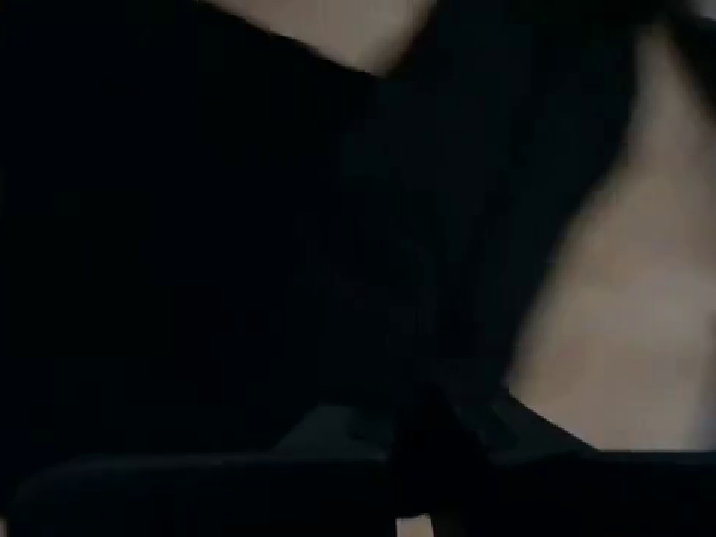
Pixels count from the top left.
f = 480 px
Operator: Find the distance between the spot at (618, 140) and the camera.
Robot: ~40.8 cm
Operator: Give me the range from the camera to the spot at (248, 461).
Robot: ~3.6 cm
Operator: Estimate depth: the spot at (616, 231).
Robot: ~38.6 cm
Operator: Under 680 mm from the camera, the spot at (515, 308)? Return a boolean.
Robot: true
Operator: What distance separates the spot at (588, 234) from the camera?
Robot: ~36.7 cm
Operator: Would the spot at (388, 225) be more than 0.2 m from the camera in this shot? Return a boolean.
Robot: true
